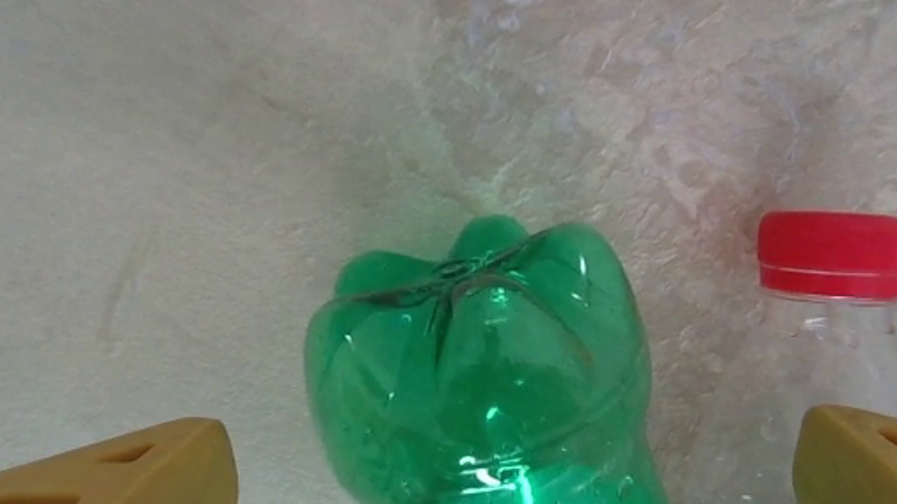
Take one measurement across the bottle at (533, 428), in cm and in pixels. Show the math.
Physical size ≈ 5.7 cm
Opposite edges: (331, 465), (648, 408)
Size in pixels = √((648 - 331)² + (465 - 408)²) = 322 px
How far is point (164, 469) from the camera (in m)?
0.078
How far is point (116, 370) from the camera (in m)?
0.140
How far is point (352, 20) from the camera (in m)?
0.146
